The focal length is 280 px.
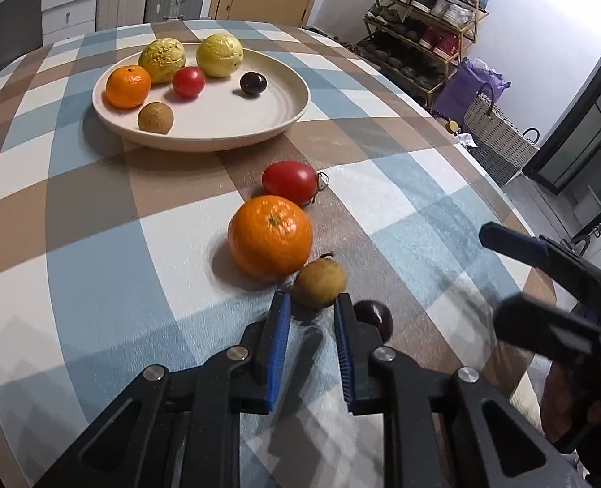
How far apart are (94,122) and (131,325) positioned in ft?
0.583

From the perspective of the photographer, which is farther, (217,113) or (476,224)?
(476,224)

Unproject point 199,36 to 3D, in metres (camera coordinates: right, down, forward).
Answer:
(-0.165, -0.323, 0.321)

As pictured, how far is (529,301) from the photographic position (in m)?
0.065

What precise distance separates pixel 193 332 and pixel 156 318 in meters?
0.019

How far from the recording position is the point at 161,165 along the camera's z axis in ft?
0.537

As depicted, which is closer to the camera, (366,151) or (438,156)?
(366,151)

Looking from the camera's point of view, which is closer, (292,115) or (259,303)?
(259,303)

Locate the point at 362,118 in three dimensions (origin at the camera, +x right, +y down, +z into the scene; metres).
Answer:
(0.069, -0.142, 0.284)

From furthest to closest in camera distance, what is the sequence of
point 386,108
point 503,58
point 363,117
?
point 503,58 > point 386,108 > point 363,117

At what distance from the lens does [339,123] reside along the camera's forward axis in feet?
0.853

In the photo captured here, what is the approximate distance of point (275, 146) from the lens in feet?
0.679

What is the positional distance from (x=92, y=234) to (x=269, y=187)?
11.0 cm

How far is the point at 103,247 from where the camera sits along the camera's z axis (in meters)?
0.122

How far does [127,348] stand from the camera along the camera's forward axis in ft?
0.333

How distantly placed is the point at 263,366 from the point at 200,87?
23.2 centimetres

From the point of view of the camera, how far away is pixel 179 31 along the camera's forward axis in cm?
32.5

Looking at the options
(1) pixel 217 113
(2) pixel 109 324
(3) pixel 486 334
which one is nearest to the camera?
(2) pixel 109 324

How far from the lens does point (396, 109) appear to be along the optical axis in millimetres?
342

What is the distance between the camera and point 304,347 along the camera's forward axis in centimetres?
12.9

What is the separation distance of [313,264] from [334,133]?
0.166m

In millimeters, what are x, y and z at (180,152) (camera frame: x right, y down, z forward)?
(-85, -63, 175)

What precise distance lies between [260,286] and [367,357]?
2.95 inches
